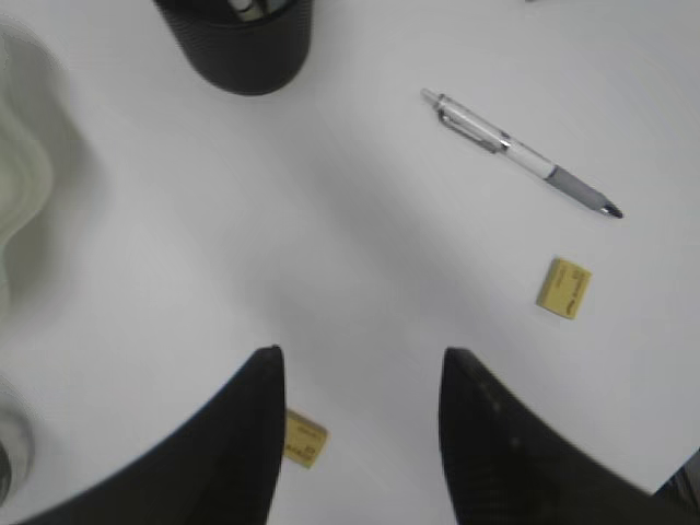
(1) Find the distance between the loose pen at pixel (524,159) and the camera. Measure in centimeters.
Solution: 33.6 centimeters
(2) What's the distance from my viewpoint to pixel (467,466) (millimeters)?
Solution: 97 millimeters
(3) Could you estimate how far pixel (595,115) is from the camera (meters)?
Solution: 0.342 meters
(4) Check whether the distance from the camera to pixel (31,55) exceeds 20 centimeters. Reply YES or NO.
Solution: YES
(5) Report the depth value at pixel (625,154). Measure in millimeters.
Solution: 344 millimeters
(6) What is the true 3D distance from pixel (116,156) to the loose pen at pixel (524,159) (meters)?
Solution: 0.243 meters
